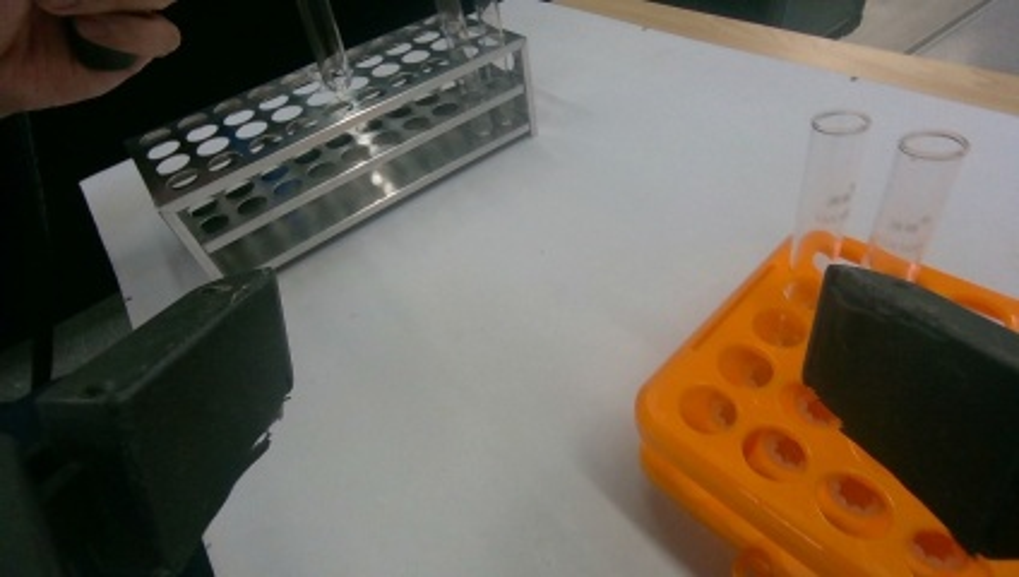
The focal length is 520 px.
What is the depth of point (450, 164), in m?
0.362
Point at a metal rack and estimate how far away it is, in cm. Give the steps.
Pixel: (239, 200)
Edges: (164, 218), (526, 68)
Size in the image = sqrt((526 - 164)**2 + (218 - 68)**2) = 392 px
Actual size ~ 24.3 cm
Depth = focal length * actual size / size in the image = 520 * 24.3 / 392 = 32.2 cm
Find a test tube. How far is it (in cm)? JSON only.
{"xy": [931, 150], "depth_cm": 13.9}
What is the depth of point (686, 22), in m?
0.548
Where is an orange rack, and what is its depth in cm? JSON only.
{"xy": [751, 457], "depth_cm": 15.9}
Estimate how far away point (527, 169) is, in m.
0.365
